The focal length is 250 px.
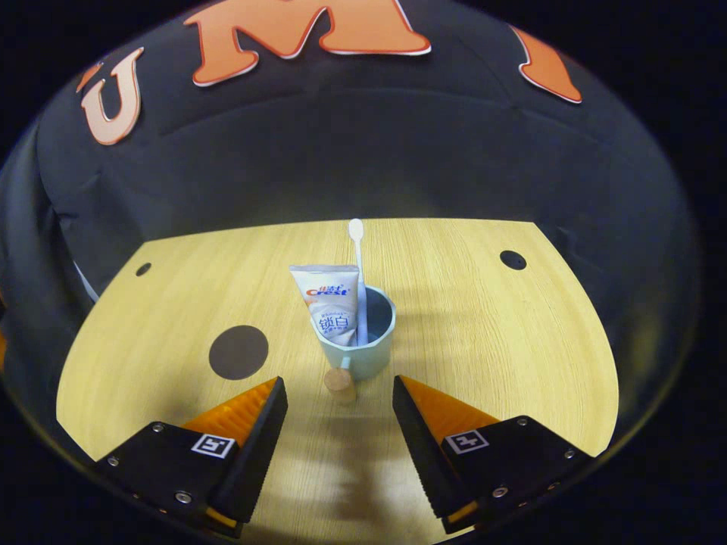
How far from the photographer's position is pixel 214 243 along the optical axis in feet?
1.514

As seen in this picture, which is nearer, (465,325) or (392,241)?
(465,325)

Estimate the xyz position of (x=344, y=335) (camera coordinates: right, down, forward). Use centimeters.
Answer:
(-1.5, 6.0, 19.7)

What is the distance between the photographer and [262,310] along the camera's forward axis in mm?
320

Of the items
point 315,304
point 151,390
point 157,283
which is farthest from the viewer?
point 157,283

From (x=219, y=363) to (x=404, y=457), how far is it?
25.3 centimetres

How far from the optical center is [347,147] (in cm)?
32.7

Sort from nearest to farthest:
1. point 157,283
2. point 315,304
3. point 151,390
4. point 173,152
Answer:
point 315,304 → point 151,390 → point 173,152 → point 157,283

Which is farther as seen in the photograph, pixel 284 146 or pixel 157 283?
pixel 157 283

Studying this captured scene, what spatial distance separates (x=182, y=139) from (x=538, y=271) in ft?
2.236

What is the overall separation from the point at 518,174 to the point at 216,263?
599 millimetres

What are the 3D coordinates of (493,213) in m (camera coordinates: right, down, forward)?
(0.270, -0.136, 0.436)

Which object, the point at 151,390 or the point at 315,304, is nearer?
the point at 315,304

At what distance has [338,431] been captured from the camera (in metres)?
0.194

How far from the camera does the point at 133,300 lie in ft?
1.084

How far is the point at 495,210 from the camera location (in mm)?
427

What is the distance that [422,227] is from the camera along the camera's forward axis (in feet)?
1.498

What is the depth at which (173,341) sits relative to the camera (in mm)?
270

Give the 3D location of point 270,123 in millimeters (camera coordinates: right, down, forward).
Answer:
(-130, -259, 282)

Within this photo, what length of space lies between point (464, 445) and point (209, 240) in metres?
0.589

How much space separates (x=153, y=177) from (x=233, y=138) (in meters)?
0.236

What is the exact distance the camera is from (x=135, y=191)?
35.0 centimetres

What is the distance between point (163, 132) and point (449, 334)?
1.956ft
